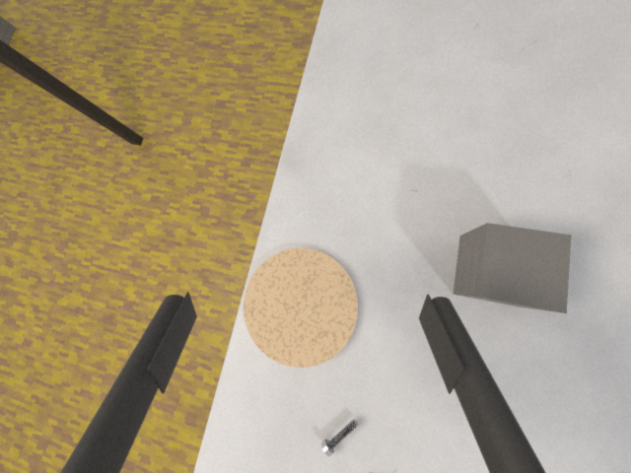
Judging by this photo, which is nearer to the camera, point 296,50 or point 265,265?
point 265,265

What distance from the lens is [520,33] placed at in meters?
0.228

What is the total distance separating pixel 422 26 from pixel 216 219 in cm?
101.2

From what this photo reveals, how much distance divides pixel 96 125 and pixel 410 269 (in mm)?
1639

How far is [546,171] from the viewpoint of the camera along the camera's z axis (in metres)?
0.206

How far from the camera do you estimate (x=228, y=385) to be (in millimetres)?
214

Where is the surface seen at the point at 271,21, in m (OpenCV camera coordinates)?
(-0.199, -0.978, 1.243)

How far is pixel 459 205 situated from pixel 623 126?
13.2 cm

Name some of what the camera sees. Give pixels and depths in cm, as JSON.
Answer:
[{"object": "bolt", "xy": [338, 438], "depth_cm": 19.0}, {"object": "coaster", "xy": [301, 307], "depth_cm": 21.2}, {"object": "cube", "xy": [514, 267], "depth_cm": 15.8}]

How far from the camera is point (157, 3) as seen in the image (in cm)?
136.4

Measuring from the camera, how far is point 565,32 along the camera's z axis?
22.3 cm

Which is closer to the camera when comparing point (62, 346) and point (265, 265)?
point (265, 265)

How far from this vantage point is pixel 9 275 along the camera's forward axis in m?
1.216

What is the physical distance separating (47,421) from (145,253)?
29.16 inches

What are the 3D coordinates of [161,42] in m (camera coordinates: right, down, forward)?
(-0.742, -0.932, 1.317)

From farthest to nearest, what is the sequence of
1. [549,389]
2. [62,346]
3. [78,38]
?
[78,38], [62,346], [549,389]

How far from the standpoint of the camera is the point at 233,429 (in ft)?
0.682

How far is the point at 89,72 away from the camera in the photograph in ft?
4.434
